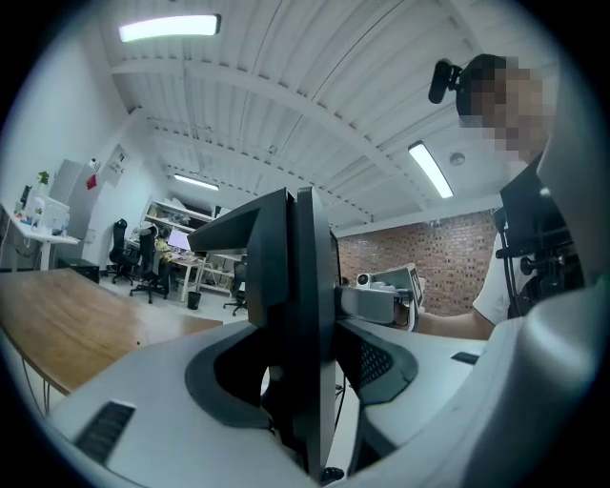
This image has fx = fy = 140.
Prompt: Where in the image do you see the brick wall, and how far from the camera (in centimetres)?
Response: [419, 242], 229 cm

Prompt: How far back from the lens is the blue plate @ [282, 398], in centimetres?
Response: Blue plate not found

